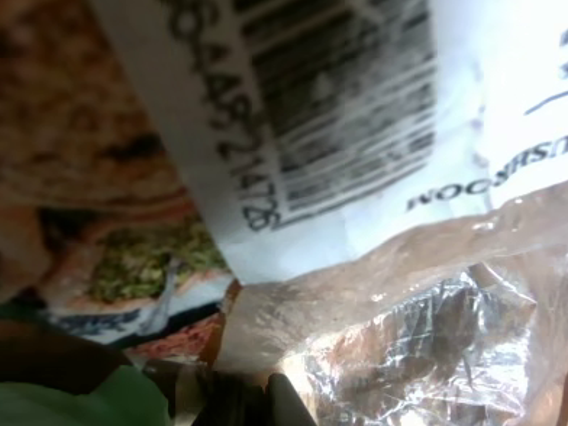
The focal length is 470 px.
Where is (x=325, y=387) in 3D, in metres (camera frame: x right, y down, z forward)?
(0.011, 0.047, 0.126)

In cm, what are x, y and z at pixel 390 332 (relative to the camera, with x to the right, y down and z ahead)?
(3.0, 3.4, 13.3)

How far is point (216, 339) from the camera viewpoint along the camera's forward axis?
10.1cm

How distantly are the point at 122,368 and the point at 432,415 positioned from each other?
97mm

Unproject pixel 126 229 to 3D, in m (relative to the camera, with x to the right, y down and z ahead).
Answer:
(-0.026, 0.003, 0.076)

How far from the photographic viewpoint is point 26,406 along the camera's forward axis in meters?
0.091

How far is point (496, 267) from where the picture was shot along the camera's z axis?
0.140 meters

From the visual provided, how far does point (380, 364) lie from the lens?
0.443ft

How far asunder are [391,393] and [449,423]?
0.091ft

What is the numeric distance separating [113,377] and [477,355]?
108mm

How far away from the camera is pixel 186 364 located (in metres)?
0.103

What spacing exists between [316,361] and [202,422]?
0.189 feet

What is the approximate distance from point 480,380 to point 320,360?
0.199ft

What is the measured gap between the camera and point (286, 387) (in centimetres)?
8.4

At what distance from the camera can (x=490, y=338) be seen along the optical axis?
0.147m

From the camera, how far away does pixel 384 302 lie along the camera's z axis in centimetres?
12.5

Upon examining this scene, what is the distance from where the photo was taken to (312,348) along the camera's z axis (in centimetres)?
12.0
